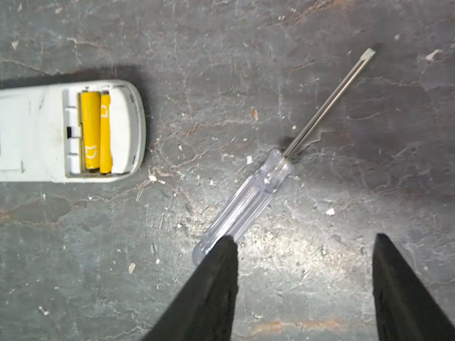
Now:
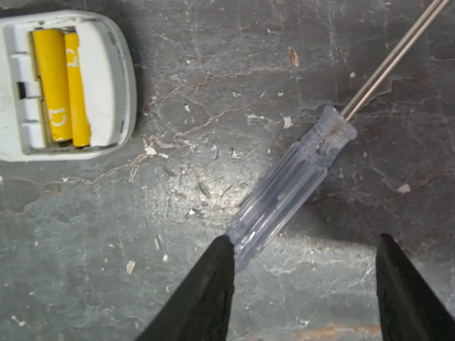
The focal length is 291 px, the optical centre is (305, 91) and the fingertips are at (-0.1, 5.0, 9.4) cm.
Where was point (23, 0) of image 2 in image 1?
[74, 68]
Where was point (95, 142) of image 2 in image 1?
[114, 170]
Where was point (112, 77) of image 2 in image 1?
[130, 125]
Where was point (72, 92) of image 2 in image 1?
[102, 134]
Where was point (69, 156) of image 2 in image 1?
[96, 180]
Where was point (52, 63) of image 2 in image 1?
[91, 114]
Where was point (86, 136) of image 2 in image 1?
[109, 166]
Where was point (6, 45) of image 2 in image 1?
[62, 102]
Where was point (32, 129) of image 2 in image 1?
[73, 160]
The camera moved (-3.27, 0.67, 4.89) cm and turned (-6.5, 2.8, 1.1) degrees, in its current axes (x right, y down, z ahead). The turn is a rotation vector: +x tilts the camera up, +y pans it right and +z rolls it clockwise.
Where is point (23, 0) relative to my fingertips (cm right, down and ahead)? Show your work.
Same point in image 1: (74, 68)
Lens distortion: small, but non-square pixels can throw off triangulation
Estimated depth ~ 13.3 cm
Right of the camera ~ -12.9 cm
Down from the camera ~ -3.9 cm
Offset = (right, down, depth) - fingertips = (-12.9, -3.9, 13.3) - (-0.1, 5.0, 9.4) = (-12.8, -8.9, 3.9) cm
Is that point where the fingertips would close? no
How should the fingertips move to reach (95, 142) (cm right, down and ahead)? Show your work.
Same point in image 1: (114, 170)
Lens distortion: small
With the camera's turn undone = (114, 170) rotated by (6.5, -2.8, -1.1) degrees = (99, 141)
Disparity in x = 99 - 95 = 4 px, too small to triangulate
Estimated depth ~ 11.6 cm
Right of the camera = (x - centre x) * depth / focal length = (95 - 305) * 11.6 / 291 = -8.4 cm
Down from the camera = (y - centre y) * depth / focal length = (142 - 91) * 11.6 / 291 = 2.0 cm
Offset = (right, down, depth) - fingertips = (-8.4, 2.0, 11.6) - (-0.1, 5.0, 9.4) = (-8.3, -3.0, 2.2) cm
Is that point where the fingertips would close? no
